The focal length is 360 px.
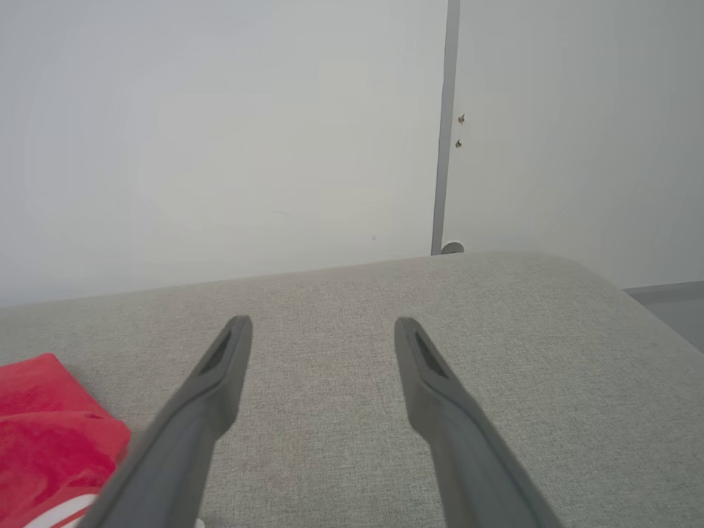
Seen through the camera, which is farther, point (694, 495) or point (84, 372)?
point (84, 372)

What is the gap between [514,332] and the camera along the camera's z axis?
327 mm

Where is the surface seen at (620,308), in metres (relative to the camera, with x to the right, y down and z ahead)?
(0.251, 0.042, 0.360)

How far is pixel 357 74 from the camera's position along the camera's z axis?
498 millimetres

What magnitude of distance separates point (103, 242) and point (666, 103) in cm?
97.7

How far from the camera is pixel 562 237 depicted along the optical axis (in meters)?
0.761

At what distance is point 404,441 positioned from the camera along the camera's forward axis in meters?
0.238

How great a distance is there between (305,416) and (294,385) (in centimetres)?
2.9

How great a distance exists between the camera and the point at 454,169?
0.657 meters

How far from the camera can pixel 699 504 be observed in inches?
7.97

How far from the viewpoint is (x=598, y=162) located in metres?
0.688

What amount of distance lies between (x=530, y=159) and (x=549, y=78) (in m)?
0.131

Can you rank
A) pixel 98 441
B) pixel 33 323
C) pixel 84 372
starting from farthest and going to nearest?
pixel 33 323
pixel 84 372
pixel 98 441

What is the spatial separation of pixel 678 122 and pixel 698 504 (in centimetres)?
71.7

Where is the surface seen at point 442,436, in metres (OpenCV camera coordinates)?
(0.018, 0.035, 0.074)

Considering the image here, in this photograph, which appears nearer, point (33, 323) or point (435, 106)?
point (33, 323)

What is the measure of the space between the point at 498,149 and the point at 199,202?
20.04 inches

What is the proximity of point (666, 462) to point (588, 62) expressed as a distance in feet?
1.993

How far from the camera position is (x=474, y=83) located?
588 millimetres

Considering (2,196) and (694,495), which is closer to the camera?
(694,495)

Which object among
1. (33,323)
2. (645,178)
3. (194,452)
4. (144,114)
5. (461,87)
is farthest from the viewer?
(645,178)

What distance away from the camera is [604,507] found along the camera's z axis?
0.205 meters

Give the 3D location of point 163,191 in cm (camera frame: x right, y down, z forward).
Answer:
(-28.6, -11.0, 52.9)
